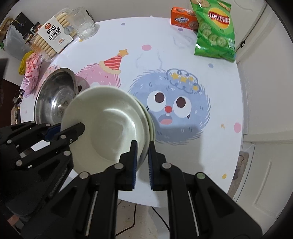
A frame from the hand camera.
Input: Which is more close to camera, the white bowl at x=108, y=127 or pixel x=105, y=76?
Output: white bowl at x=108, y=127
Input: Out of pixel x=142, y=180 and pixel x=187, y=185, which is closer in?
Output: pixel x=187, y=185
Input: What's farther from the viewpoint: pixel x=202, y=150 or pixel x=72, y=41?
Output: pixel x=72, y=41
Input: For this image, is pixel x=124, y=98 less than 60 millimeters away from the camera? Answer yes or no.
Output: no
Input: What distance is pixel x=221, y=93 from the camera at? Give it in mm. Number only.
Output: 216
